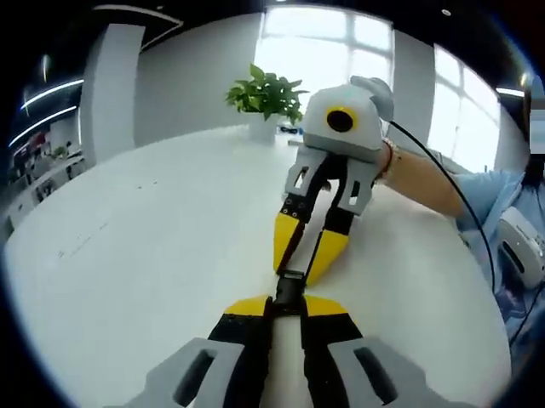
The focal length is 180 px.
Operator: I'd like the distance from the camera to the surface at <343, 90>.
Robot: 10.9 centimetres
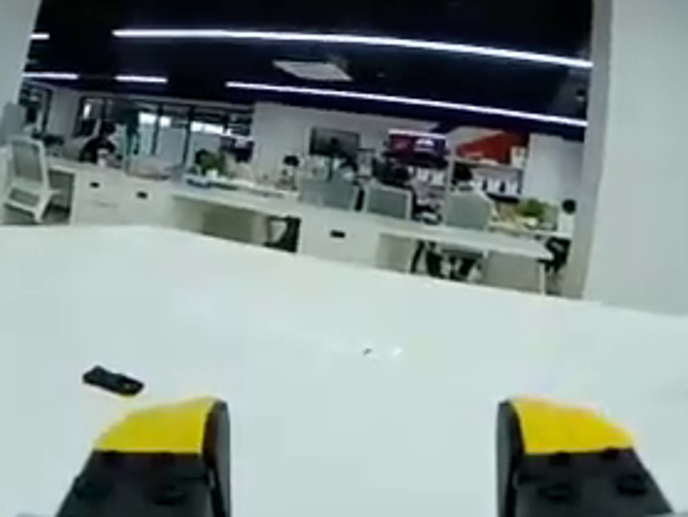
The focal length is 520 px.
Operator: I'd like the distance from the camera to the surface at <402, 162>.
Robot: 432.0 centimetres
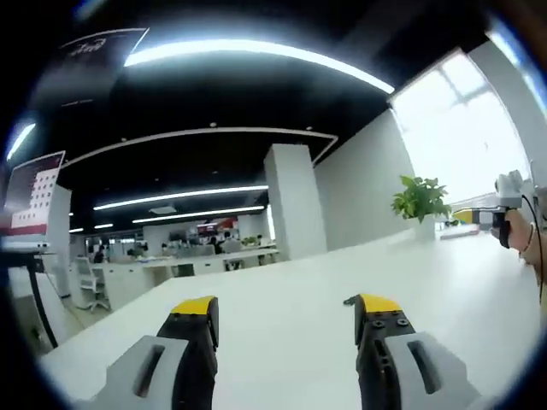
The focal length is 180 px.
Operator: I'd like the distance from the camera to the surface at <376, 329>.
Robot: 6.5 centimetres
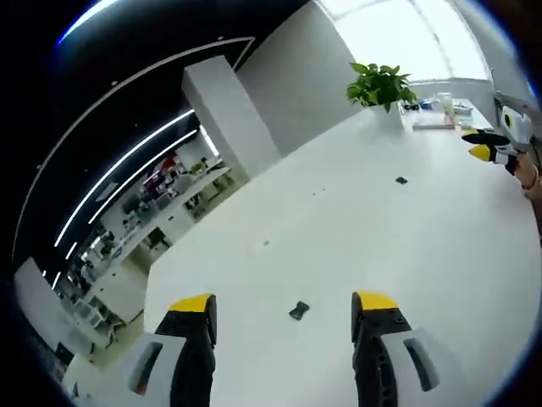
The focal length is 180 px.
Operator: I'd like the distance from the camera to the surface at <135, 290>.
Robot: 161.3 centimetres
